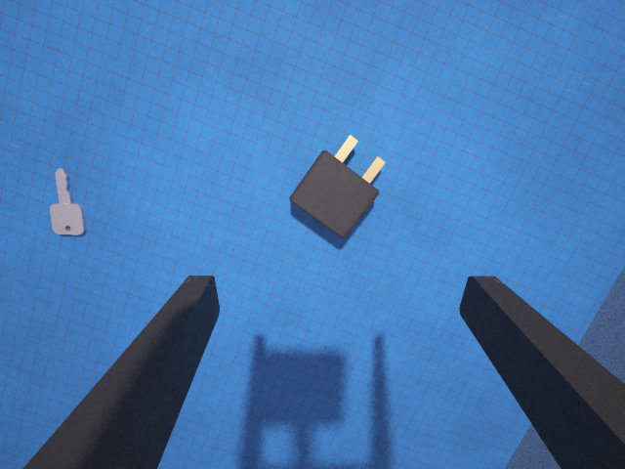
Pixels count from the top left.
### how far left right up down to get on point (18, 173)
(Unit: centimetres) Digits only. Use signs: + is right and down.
[-20.5, -0.6]

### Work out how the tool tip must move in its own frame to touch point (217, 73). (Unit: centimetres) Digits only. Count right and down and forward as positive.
[-6.8, -6.5, +13.8]

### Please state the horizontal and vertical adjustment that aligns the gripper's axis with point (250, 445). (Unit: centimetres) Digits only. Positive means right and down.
[-5.9, +20.2]

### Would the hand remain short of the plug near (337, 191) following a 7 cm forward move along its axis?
Yes

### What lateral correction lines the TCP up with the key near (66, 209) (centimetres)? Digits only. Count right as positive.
-17.4

